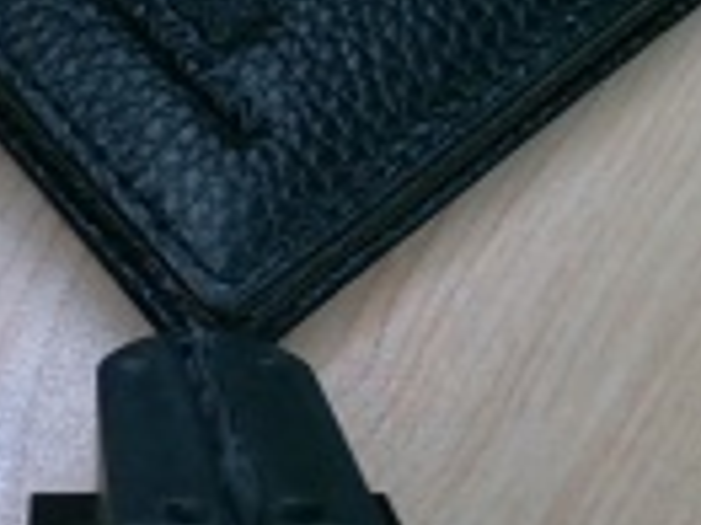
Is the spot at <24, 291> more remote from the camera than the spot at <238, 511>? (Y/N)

Y

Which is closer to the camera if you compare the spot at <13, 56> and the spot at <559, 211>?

the spot at <13, 56>

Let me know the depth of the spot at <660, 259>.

137mm

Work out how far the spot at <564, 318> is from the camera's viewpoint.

131mm

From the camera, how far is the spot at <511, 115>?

127mm

